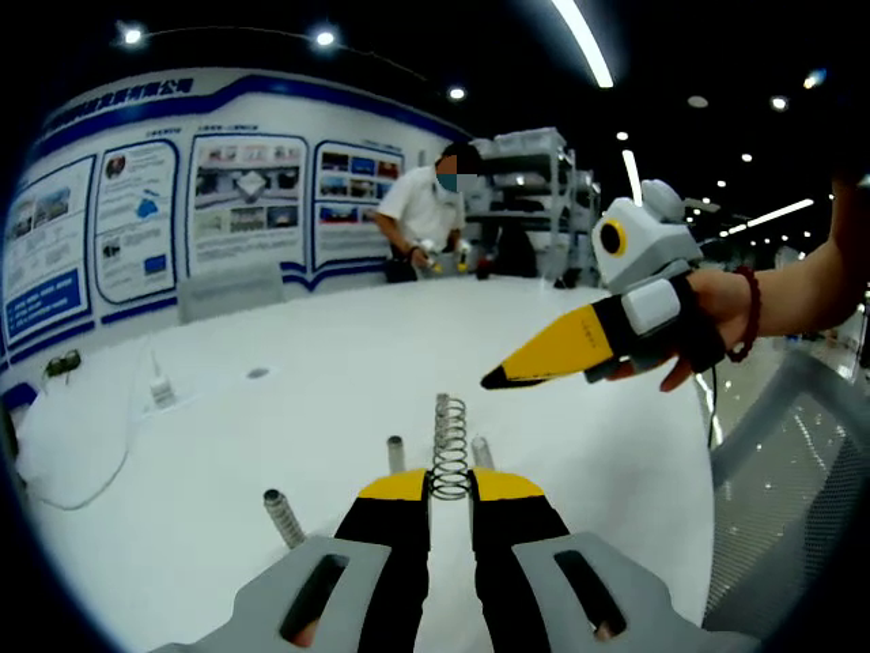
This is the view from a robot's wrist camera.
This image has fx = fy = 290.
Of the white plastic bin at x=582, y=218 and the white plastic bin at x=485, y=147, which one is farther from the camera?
The white plastic bin at x=582, y=218

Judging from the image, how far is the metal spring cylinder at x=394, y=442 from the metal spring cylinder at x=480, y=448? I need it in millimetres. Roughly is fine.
96 mm

